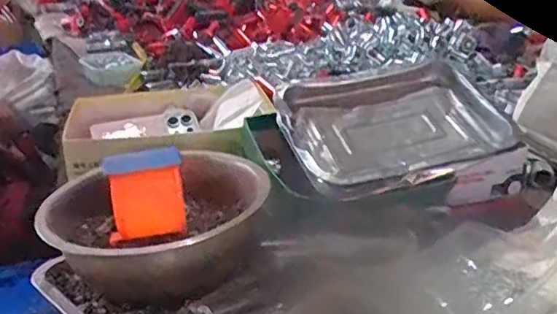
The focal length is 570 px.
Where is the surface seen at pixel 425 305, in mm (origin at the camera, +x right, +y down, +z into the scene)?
(133, 134, 513)

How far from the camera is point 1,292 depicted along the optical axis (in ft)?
3.23

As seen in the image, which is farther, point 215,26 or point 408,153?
point 215,26

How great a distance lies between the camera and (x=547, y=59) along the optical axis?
2.720 feet

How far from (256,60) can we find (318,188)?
61.5 cm

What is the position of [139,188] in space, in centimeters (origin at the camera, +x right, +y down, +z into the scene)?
(-12.4, 2.8, 50.8)

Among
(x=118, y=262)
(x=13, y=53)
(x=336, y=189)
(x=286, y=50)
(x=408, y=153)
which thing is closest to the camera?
(x=118, y=262)

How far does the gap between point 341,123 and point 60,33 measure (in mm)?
1779

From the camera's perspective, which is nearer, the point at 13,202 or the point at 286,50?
the point at 286,50

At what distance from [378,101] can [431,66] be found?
0.289 feet

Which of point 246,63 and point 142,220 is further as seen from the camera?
point 246,63

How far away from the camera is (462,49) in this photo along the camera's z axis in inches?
44.10

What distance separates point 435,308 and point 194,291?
0.22m

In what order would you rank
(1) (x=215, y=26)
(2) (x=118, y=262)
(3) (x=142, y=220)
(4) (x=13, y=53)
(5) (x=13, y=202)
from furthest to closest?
(4) (x=13, y=53) > (1) (x=215, y=26) > (5) (x=13, y=202) > (3) (x=142, y=220) > (2) (x=118, y=262)

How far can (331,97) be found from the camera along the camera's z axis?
28.22 inches

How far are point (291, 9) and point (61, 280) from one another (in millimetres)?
1046

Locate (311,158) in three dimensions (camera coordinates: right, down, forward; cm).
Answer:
(3.6, 0.2, 61.6)

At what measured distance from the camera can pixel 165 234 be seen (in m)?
0.54

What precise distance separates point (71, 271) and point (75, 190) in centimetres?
9.4

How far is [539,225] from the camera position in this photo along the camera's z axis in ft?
2.11

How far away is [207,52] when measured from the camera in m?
1.34

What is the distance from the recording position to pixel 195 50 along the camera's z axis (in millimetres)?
1332

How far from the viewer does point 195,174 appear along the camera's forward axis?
621mm
